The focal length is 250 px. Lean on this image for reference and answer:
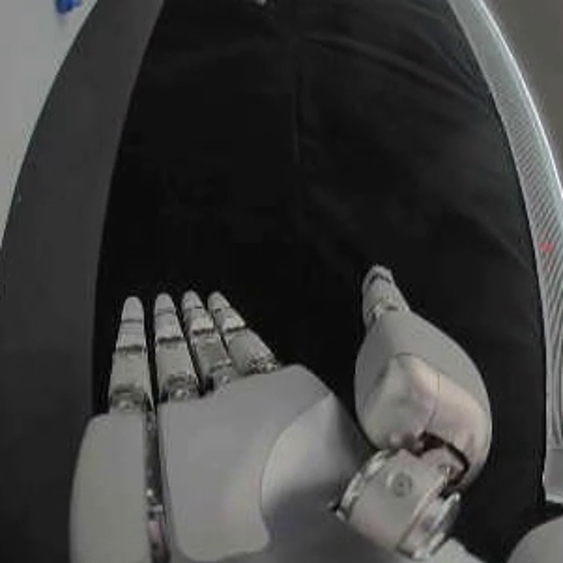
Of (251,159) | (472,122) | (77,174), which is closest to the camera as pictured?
(77,174)

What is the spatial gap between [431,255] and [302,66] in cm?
68.1

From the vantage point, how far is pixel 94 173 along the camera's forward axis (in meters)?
0.25

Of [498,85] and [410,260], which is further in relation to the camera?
[498,85]

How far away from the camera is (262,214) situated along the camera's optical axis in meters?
0.64

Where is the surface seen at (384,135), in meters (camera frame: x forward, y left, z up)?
(0.754, -0.357, 0.390)

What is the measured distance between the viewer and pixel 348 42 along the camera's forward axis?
805mm

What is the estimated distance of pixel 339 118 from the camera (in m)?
0.73

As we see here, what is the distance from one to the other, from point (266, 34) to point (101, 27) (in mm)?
775

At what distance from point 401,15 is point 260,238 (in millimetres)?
1252

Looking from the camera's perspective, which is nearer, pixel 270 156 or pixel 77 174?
pixel 77 174

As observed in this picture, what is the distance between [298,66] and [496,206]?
944mm

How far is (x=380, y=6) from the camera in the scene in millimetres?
895

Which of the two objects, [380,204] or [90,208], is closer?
[90,208]

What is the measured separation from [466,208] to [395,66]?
56.0cm

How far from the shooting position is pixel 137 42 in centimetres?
29.0

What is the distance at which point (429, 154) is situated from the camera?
783 millimetres

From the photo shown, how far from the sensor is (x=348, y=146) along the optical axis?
0.72 meters

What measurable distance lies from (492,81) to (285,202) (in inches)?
57.93

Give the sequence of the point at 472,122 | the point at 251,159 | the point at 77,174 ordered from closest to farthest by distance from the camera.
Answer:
the point at 77,174
the point at 251,159
the point at 472,122

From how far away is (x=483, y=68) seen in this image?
0.98m

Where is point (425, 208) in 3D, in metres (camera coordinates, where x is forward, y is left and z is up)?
(0.741, -0.481, 0.179)

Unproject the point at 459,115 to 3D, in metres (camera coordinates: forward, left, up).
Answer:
(0.858, -0.816, 0.568)
